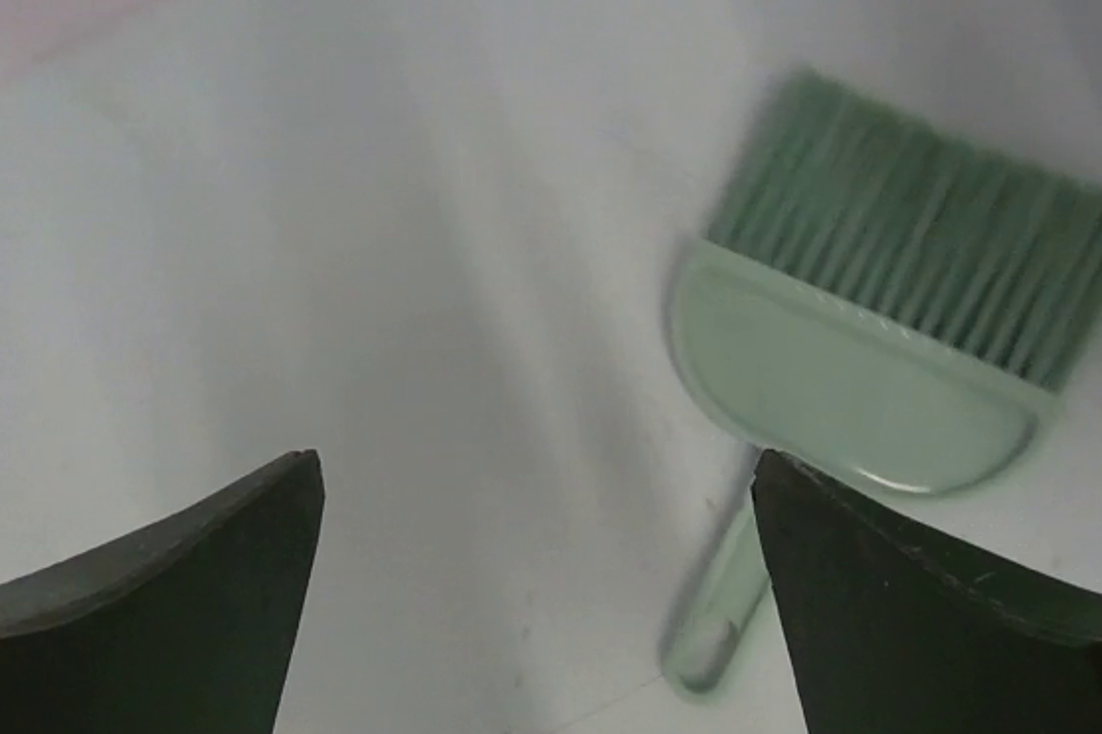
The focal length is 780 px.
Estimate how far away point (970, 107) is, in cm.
25.3
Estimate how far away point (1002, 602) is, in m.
0.08
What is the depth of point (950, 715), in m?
0.08
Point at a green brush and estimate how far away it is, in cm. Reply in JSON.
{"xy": [893, 295], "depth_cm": 24.8}
